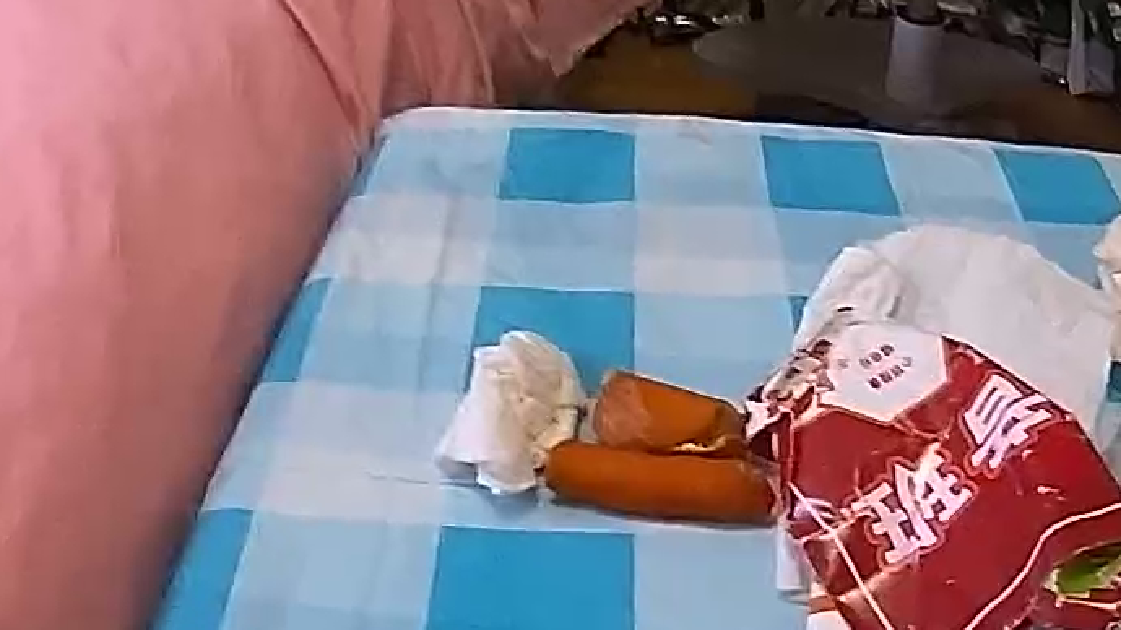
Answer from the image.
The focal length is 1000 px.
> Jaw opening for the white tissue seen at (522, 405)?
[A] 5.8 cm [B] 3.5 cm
B
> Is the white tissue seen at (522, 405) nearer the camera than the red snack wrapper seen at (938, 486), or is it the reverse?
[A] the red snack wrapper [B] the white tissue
A
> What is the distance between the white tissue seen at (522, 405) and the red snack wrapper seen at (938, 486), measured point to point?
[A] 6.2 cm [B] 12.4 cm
B
